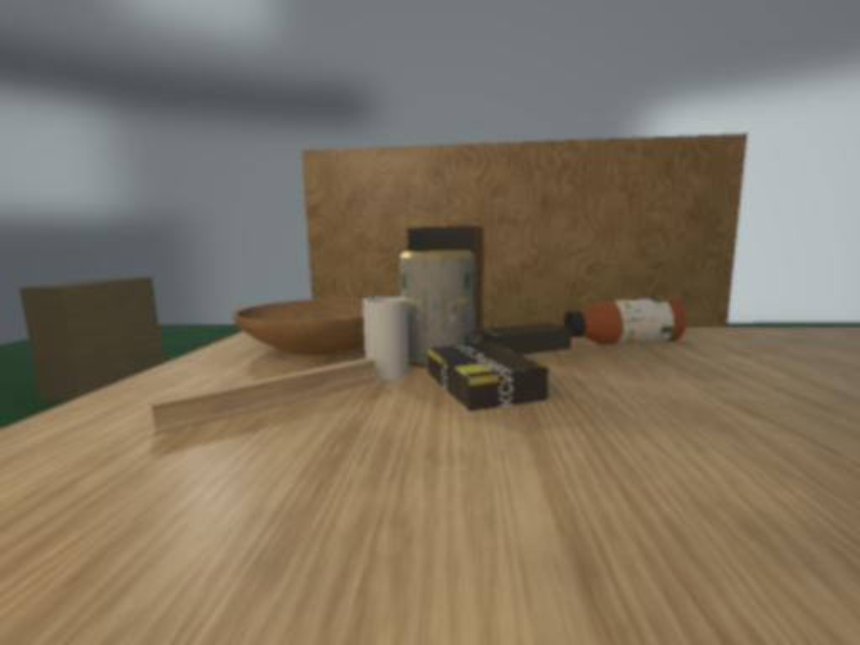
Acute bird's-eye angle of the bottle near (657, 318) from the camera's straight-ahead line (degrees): 83
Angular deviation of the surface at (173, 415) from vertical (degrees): 0
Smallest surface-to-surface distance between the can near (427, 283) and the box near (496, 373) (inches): 0.4
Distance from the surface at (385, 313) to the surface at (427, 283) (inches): 2.0
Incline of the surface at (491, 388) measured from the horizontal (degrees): 90
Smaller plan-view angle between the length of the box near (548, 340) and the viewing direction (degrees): 71
